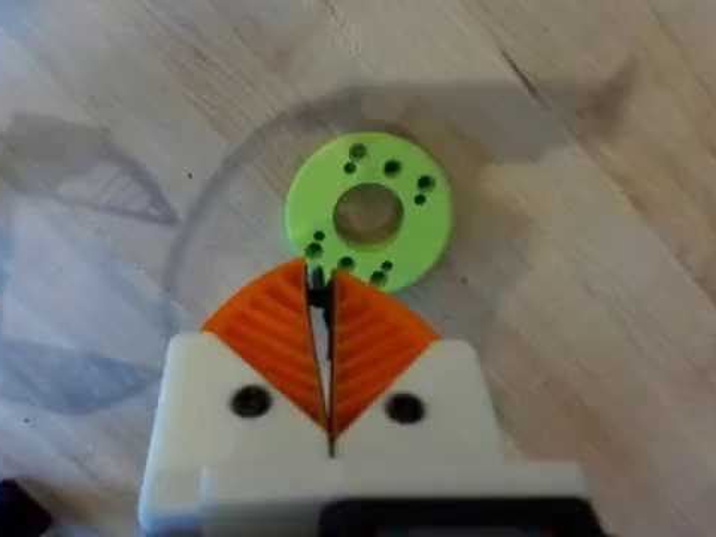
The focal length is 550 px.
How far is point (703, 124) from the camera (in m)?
0.28
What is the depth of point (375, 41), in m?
0.28
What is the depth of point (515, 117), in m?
0.29
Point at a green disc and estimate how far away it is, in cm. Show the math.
Pixel: (367, 157)
Edges: (291, 185), (449, 230)
Size in pixels = sqrt((449 - 291)**2 + (230 - 185)**2) = 164 px
Physical size ~ 8.6 cm
Distance = focal length * physical size / size in pixels = 550 * 8.6 / 164 = 28.8 cm
